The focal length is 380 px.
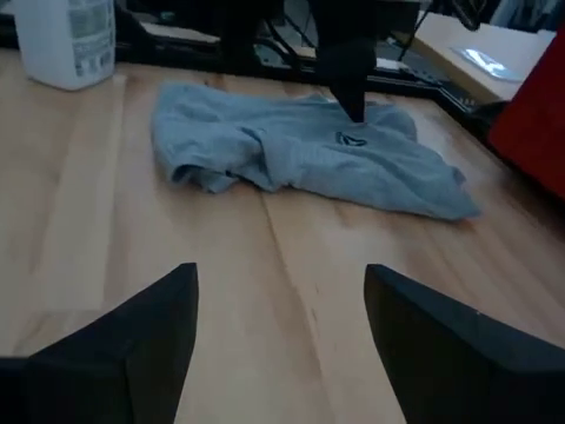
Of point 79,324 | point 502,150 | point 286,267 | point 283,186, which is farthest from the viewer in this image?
point 502,150

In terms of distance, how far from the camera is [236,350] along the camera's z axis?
0.242 meters

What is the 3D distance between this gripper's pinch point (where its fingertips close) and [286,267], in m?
0.200

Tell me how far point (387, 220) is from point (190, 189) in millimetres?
198

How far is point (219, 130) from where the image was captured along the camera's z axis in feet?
1.217

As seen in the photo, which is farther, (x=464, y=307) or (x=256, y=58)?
(x=256, y=58)

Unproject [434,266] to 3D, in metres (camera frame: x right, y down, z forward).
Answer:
(0.137, 0.050, 0.361)

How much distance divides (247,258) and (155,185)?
4.41 inches

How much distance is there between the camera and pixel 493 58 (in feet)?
3.001

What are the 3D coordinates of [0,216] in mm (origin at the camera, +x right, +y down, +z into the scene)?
(-212, 3, 267)

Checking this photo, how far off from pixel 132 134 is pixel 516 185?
488 mm

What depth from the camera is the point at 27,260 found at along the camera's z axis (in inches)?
9.70

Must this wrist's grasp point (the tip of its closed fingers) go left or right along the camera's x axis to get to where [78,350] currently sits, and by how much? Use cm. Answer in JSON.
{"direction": "left", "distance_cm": 3.2}

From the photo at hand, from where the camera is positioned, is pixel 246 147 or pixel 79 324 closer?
pixel 79 324

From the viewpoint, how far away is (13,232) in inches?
10.23

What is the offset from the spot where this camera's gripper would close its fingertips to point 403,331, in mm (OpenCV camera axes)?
(27, 8, -22)

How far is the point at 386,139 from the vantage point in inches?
18.06

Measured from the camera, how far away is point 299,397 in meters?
0.231

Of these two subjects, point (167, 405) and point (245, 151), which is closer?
point (167, 405)

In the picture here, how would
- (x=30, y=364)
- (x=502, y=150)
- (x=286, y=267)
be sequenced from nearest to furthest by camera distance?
(x=30, y=364) < (x=286, y=267) < (x=502, y=150)

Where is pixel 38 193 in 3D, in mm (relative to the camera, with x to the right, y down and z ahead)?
(-200, -15, 293)

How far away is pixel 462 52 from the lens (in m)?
0.886

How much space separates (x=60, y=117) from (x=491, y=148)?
1.911 feet

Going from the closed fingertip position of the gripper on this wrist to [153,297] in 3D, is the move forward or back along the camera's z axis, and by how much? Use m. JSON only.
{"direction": "back", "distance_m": 0.031}

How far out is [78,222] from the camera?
284 mm

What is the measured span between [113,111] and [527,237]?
479 millimetres

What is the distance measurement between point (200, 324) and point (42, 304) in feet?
0.330
